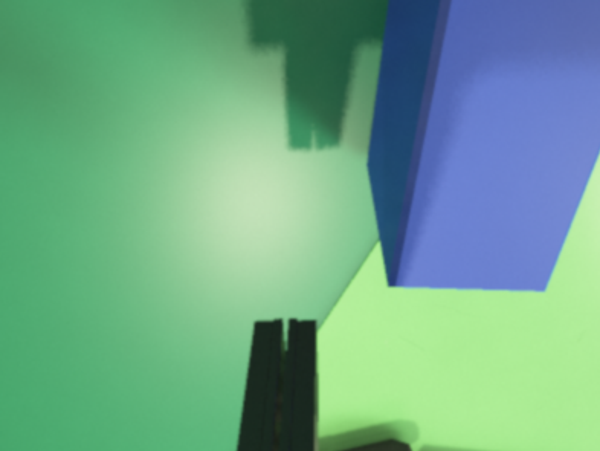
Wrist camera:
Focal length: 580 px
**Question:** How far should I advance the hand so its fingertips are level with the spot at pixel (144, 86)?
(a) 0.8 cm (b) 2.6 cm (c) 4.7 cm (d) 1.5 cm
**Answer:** (c)

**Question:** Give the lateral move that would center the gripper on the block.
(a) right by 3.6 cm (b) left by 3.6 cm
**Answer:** (a)

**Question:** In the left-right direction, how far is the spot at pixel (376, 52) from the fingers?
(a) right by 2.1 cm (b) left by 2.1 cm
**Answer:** (a)

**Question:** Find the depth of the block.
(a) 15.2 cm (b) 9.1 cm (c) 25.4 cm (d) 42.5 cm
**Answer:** (b)

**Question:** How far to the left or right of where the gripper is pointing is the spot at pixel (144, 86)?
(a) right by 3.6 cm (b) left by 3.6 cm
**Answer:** (b)

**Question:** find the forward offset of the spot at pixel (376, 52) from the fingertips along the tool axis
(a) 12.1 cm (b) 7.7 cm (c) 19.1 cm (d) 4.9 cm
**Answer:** (d)

